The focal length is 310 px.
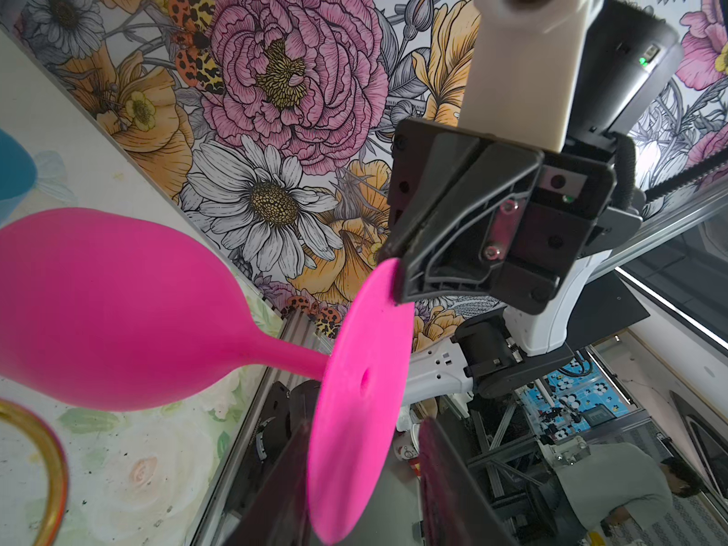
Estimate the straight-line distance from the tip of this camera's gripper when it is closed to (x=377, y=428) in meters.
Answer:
0.014

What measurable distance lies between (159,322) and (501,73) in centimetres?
16.2

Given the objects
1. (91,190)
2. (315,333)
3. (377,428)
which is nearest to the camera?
(377,428)

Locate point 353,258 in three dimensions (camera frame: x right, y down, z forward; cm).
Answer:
(-2.3, -3.3, 70.4)

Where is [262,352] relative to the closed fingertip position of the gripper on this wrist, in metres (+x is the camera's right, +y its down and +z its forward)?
(-0.037, -0.022, 0.016)

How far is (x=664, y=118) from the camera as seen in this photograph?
21.57 inches

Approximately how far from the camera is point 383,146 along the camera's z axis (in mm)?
594

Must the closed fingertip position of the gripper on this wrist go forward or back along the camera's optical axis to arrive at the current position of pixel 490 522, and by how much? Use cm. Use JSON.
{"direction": "back", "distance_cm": 3.3}

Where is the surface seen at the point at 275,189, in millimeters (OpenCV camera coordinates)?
(-185, -164, 644)

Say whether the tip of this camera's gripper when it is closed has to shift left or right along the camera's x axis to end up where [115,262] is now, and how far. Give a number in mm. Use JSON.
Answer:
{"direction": "left", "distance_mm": 92}

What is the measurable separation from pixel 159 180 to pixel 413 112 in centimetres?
53.9

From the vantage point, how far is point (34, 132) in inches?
17.38

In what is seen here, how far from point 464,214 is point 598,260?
24.8 cm

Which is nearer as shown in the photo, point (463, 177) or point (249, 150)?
point (463, 177)

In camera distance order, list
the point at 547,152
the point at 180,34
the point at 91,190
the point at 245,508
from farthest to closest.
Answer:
the point at 180,34 → the point at 91,190 → the point at 245,508 → the point at 547,152

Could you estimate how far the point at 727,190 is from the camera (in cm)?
57.4

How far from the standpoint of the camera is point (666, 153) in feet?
1.878

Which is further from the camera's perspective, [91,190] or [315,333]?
[315,333]

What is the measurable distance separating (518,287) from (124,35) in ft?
2.448

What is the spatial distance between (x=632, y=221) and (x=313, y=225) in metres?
0.554

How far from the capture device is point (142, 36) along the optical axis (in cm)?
53.5

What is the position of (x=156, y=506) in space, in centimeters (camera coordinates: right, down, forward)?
(-22.7, 23.9, 34.9)

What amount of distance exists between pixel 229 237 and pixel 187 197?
113mm

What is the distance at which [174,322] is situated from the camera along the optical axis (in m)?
0.110

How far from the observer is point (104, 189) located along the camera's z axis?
48.8cm

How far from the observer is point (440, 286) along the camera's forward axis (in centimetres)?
12.3

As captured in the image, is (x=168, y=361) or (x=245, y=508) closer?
(x=168, y=361)
